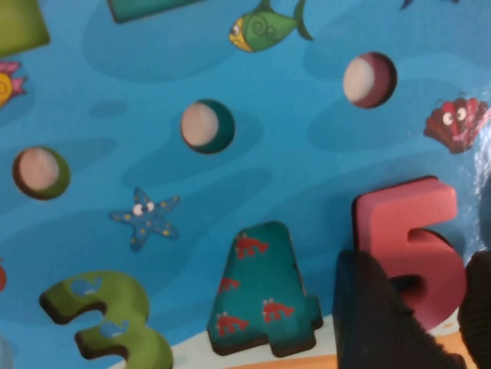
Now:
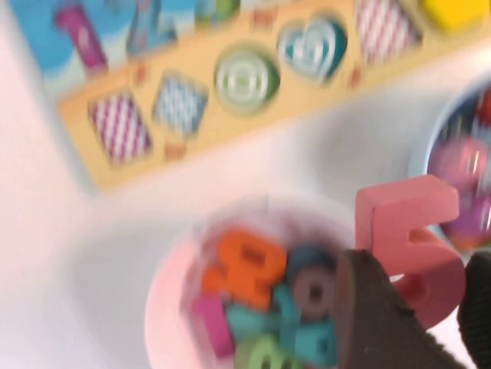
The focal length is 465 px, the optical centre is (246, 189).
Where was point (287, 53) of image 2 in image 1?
out of view
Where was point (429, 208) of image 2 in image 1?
moved
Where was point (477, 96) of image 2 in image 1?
out of view
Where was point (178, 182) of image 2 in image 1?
out of view
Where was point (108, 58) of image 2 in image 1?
out of view
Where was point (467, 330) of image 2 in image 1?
on the gripper
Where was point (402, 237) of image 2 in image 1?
moved
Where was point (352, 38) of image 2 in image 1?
out of view
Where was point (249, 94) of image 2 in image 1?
out of view
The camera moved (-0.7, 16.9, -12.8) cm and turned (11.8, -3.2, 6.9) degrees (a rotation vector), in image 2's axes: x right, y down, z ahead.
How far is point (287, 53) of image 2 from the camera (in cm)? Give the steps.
Match in image 1: out of view, so can't triangulate
Depth ≈ 24.7 cm
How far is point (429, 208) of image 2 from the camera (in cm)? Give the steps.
Match in image 1: it moved, so can't triangulate
Depth ≈ 11.5 cm
